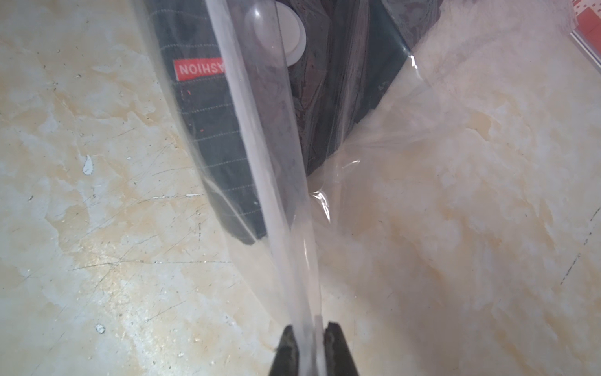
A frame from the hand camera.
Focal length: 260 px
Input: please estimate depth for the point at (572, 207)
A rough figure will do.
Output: about 11 in
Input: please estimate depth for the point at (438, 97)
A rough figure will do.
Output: about 12 in
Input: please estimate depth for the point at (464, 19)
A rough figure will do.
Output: about 13 in
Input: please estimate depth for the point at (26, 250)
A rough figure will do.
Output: about 9 in
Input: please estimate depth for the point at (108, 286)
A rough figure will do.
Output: about 9 in
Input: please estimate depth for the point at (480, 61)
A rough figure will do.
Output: about 13 in
